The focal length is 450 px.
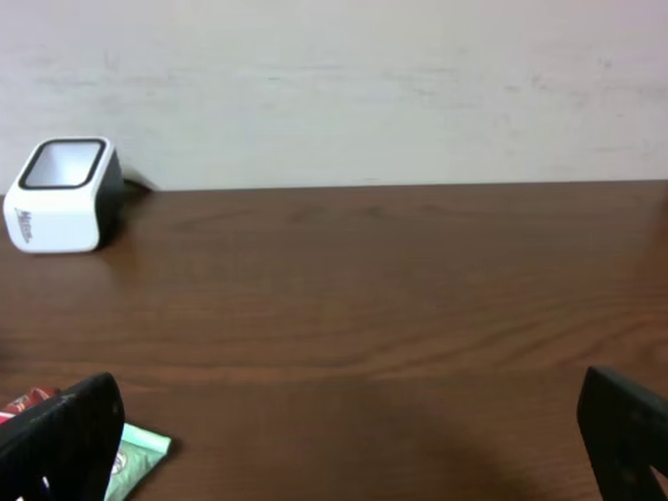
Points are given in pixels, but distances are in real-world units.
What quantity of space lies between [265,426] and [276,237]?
242 millimetres

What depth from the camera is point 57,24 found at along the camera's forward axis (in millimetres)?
492

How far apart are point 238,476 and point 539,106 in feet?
1.740

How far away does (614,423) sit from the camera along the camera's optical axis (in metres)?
0.081

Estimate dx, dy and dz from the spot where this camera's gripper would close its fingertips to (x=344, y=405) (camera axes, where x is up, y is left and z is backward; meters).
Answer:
(-0.067, -0.005, -0.200)

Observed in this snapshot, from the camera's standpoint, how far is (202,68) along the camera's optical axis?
521 millimetres

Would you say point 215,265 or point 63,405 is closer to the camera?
point 63,405

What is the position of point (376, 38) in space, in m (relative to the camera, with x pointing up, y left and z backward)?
(0.242, -0.049, -0.510)

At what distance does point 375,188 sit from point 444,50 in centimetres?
18.4

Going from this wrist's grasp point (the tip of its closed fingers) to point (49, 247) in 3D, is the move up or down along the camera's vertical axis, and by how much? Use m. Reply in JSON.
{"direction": "up", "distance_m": 0.038}

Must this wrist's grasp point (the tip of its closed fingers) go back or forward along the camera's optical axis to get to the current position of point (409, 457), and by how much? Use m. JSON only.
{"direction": "forward", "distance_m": 0.167}

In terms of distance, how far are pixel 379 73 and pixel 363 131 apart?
2.81 inches

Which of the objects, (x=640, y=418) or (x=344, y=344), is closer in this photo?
(x=640, y=418)

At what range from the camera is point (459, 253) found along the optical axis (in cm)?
45.2

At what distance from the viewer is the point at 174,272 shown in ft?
1.423

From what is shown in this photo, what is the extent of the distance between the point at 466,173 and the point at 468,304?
0.269 meters

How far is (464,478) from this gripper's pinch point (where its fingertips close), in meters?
0.195

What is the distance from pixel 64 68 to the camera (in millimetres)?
515

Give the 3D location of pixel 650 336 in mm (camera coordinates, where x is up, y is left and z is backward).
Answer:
(-67, -248, -345)

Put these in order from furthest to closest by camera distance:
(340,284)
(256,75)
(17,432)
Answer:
1. (256,75)
2. (340,284)
3. (17,432)

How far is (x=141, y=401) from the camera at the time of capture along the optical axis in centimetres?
30.1

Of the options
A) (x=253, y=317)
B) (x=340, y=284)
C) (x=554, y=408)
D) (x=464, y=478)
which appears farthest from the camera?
(x=340, y=284)

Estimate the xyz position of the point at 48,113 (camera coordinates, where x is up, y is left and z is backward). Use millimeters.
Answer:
(164, 341, -539)

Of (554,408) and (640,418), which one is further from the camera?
(554,408)

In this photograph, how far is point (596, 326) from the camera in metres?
0.356

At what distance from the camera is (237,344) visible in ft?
1.137

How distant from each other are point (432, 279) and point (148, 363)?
0.816ft
